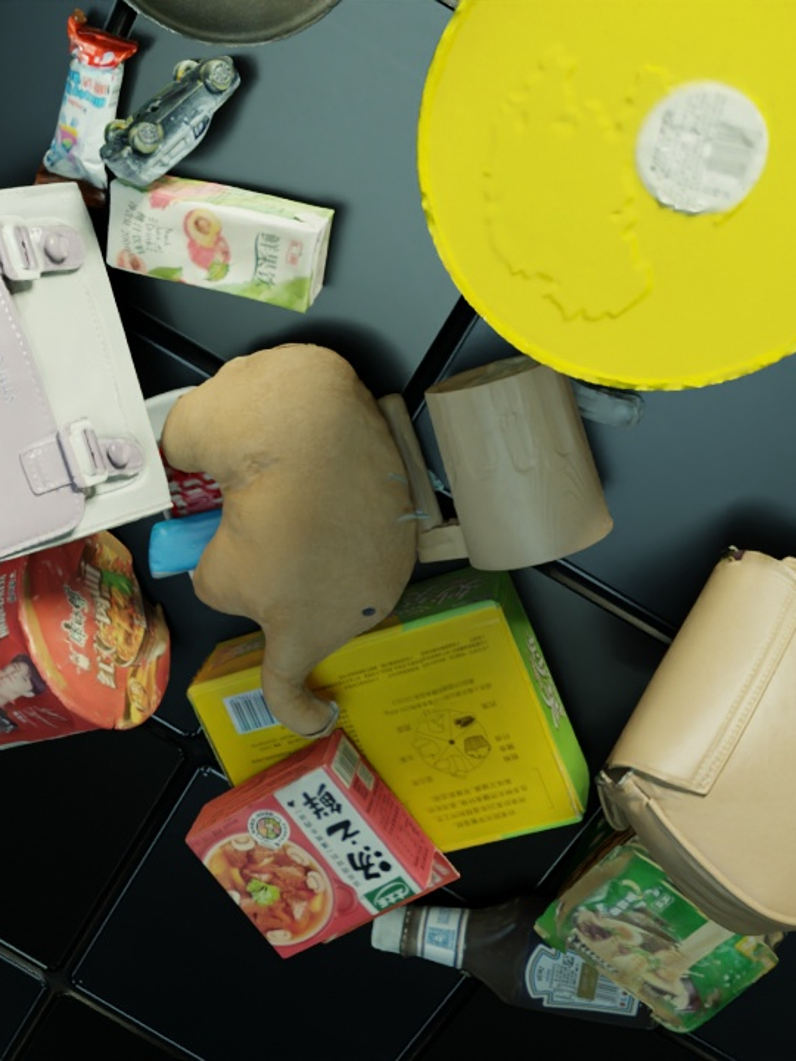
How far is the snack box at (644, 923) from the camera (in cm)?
82.9
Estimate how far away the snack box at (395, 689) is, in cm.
85.2
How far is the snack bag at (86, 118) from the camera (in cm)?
77.0
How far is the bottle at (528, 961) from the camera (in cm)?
91.0
